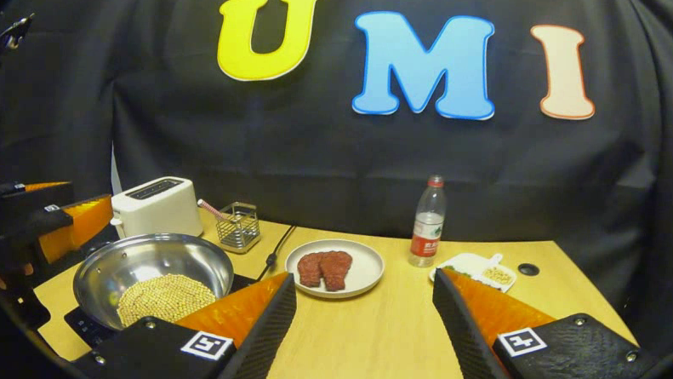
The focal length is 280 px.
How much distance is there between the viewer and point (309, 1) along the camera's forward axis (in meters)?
0.590

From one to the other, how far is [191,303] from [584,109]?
972 mm

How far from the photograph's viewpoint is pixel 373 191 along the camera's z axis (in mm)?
692

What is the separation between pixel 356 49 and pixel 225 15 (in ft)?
1.456

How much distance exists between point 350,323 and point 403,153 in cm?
45.0

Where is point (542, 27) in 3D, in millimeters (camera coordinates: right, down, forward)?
(547, -481, 447)

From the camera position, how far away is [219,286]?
0.368m

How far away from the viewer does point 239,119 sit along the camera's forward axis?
72.0cm

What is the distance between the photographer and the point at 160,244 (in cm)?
41.6

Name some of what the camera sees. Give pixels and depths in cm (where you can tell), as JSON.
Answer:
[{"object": "white toaster", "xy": [156, 205], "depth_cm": 49.2}, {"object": "dark induction cooktop", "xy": [87, 322]}, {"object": "steel pot", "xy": [151, 268], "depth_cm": 38.7}]

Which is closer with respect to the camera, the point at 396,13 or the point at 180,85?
the point at 396,13

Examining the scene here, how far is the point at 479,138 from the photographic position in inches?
23.10

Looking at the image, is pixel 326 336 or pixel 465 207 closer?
pixel 326 336

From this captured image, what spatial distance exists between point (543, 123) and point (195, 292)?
83.8cm

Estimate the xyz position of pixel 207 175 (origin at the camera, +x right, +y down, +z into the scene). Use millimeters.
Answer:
(-407, -43, 791)

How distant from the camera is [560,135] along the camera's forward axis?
1.686 feet

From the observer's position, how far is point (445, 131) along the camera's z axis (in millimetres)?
607
